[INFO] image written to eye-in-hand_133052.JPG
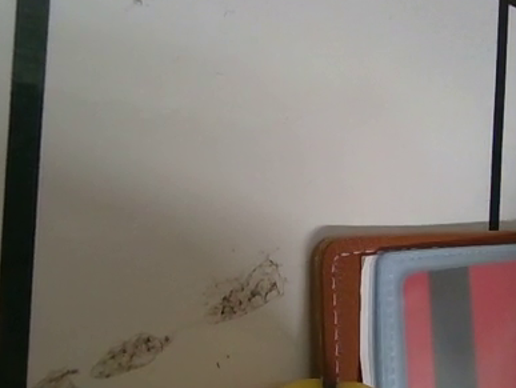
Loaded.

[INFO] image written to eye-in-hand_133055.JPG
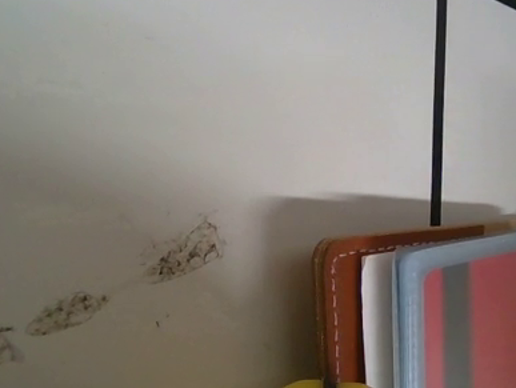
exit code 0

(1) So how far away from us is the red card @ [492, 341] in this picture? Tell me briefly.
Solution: The depth of the red card @ [492, 341] is 11.2 cm.
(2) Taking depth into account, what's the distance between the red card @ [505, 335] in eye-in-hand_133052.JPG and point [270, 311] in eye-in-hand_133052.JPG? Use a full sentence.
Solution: A string stretched from the red card @ [505, 335] in eye-in-hand_133052.JPG to point [270, 311] in eye-in-hand_133052.JPG would measure 5.3 cm.
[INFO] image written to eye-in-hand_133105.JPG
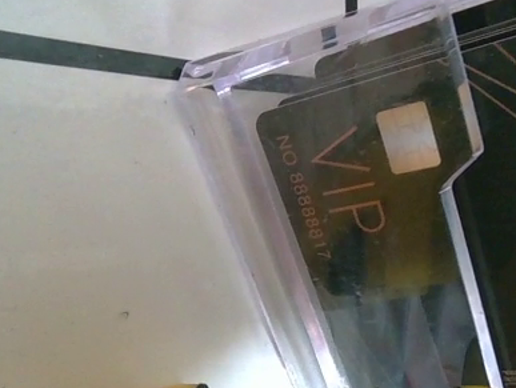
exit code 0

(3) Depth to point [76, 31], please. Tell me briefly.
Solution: Looking through the camera, point [76, 31] is about 8.8 cm away.
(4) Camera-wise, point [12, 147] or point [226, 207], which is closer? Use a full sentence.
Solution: Comparing point [12, 147] and point [226, 207], the smaller distance from the camera belongs to point [12, 147].
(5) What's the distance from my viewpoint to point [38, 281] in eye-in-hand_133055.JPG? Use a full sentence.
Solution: Point [38, 281] in eye-in-hand_133055.JPG lies at roughly 8.1 cm from the camera.
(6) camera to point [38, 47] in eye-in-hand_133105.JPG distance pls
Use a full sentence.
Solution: The distance between the lens and point [38, 47] in eye-in-hand_133105.JPG is 8.5 cm.
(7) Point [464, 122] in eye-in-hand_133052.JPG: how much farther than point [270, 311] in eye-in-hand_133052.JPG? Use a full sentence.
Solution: Depth-wise, point [464, 122] in eye-in-hand_133052.JPG exceeds point [270, 311] in eye-in-hand_133052.JPG by 2.5 cm.
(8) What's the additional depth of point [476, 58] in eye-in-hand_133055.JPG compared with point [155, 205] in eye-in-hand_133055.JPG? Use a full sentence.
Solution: Depth-wise, point [476, 58] in eye-in-hand_133055.JPG exceeds point [155, 205] in eye-in-hand_133055.JPG by 4.6 cm.
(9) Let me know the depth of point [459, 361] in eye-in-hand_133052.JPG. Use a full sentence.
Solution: Relative to the camera, point [459, 361] in eye-in-hand_133052.JPG sits at a depth of 10.0 cm.
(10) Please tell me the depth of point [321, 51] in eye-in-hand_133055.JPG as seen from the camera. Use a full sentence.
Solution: The picture puts point [321, 51] in eye-in-hand_133055.JPG at a depth of 10.9 cm.
